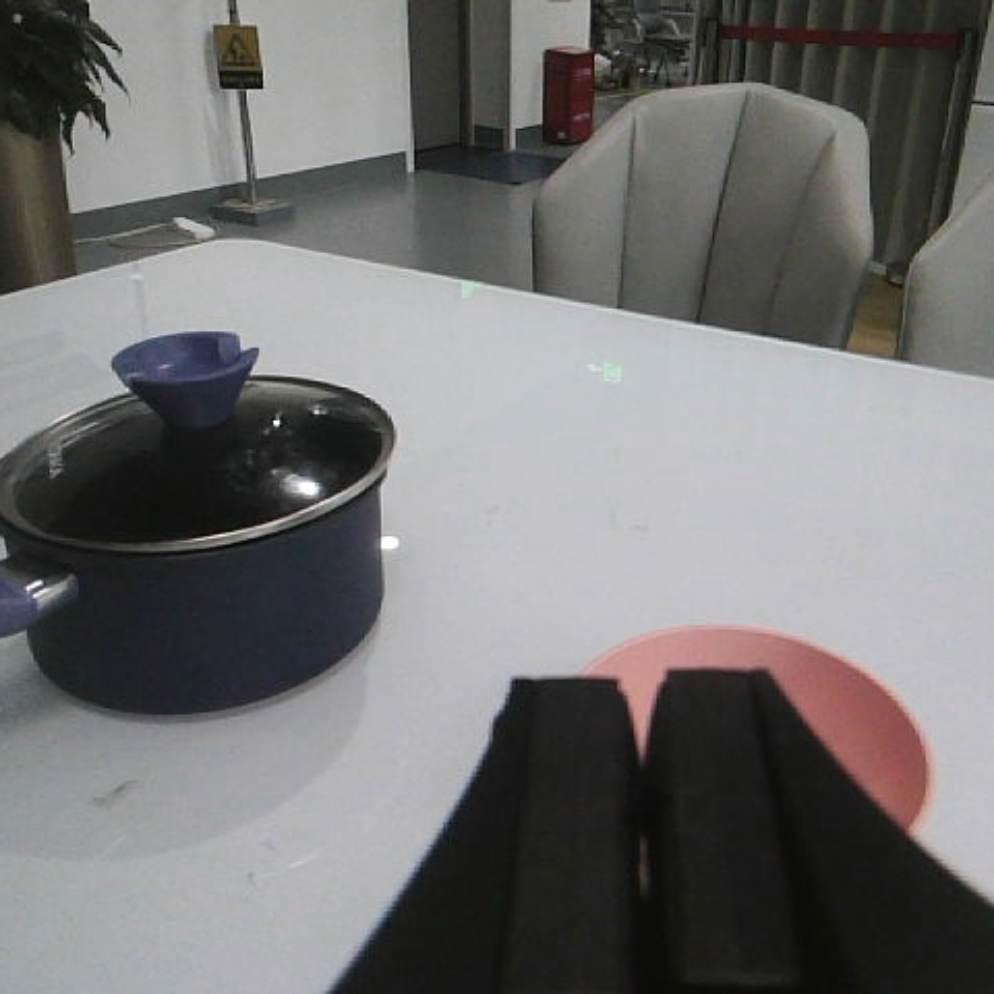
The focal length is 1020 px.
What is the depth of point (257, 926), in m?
0.351
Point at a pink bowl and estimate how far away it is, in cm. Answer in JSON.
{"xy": [856, 715], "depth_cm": 39.9}
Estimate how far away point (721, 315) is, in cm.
146.1
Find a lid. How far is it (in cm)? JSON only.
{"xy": [110, 477], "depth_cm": 43.6}
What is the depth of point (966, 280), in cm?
122.7
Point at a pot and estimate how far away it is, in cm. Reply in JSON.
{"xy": [189, 527], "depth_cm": 40.9}
